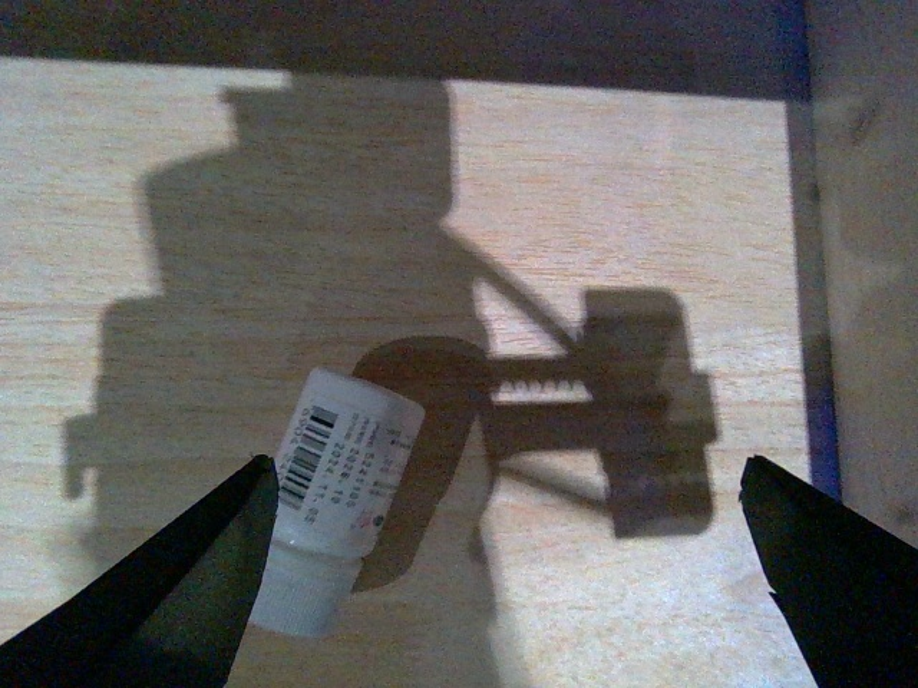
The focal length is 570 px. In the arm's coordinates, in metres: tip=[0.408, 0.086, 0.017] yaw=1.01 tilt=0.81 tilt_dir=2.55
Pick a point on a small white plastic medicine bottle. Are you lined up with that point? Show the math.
Small white plastic medicine bottle: pixel (340, 495)
Spot straight below the gripper: (481, 492)
Offset right in the picture ≈ -0.033 m
Offset up in the picture ≈ -0.002 m
Picture right, in the arm's axes = (cos(yaw), sin(yaw)) = (cos(1.01), sin(1.01)) = (0.532, 0.847)
Picture up, in the arm's axes = (-sin(yaw), cos(yaw)) = (-0.847, 0.532)
Move = offset right * picture right + offset up * picture up = -0.033 * (0.532, 0.847) + (-0.002) * (-0.847, 0.532) = (-0.016, -0.029) m
Goal = tip + move = (0.408, 0.086) + (-0.016, -0.029) = (0.392, 0.057) m
Length of the move = sqrt((-0.016)^2 + (-0.029)^2) = 0.033 m
Lined up (within 0.02 m)? 0.033 >= 0.02, so no
